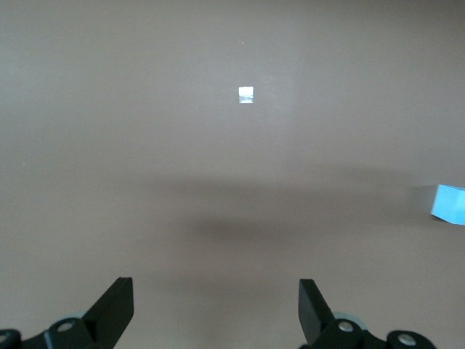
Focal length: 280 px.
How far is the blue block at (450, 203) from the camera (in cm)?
52.0
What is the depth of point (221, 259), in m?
0.595
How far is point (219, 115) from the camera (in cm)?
54.0
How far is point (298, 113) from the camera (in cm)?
53.1
